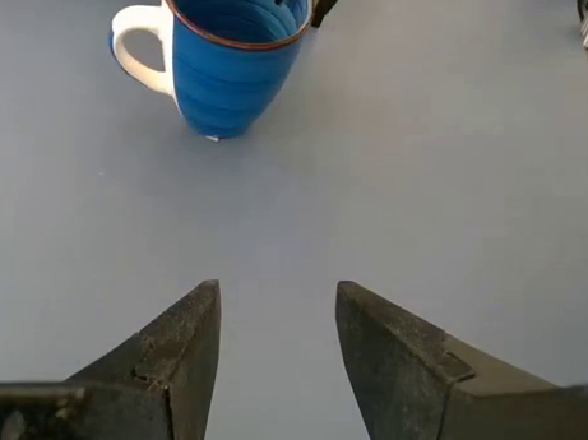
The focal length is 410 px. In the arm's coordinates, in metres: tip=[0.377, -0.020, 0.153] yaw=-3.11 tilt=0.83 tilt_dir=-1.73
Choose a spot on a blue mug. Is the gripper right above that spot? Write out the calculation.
Blue mug: at (237, 56)
Going straight down, the gripper lands at: (209, 370)
Gap right in the image ≈ -0.002 m
Gap up in the image ≈ 0.144 m
Image right, in the arm's axes = (cos(yaw), sin(yaw)) = (cos(-3.11), sin(-3.11)) = (-1.000, -0.032)
Image up, in the arm's axes = (-sin(yaw), cos(yaw)) = (0.032, -1.000)
Move = gap right * image right + gap up * image up = -0.002 * (-1.000, -0.032) + 0.144 * (0.032, -1.000) = (0.007, -0.144) m
Target = tip + move = (0.377, -0.020) + (0.007, -0.144) = (0.384, -0.164) m
Length of the move = sqrt(0.007^2 + (-0.144)^2) = 0.144 m
Lined up (within 0.02 m)? 0.144 >= 0.02, so no
